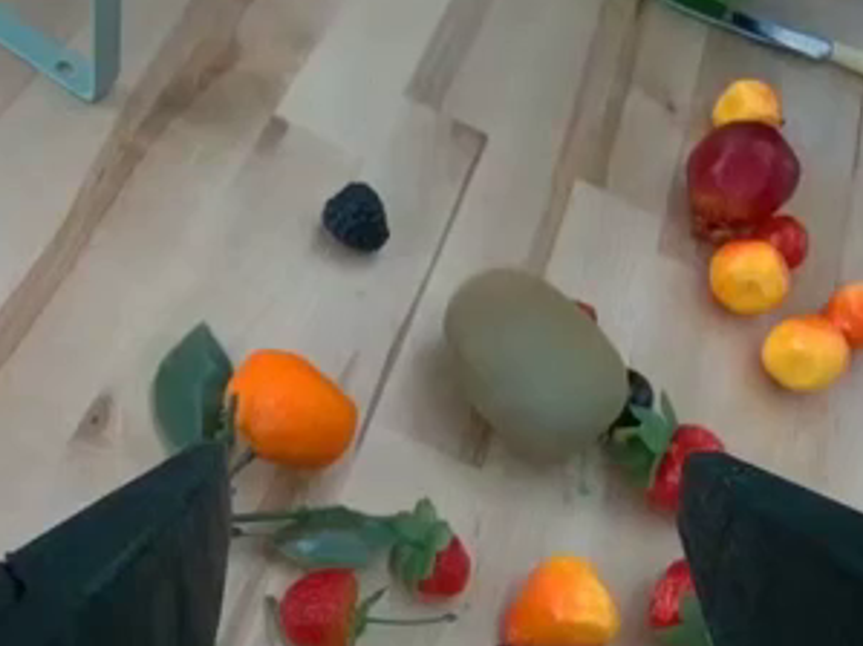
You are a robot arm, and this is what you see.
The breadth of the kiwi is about 7.2 centimeters.
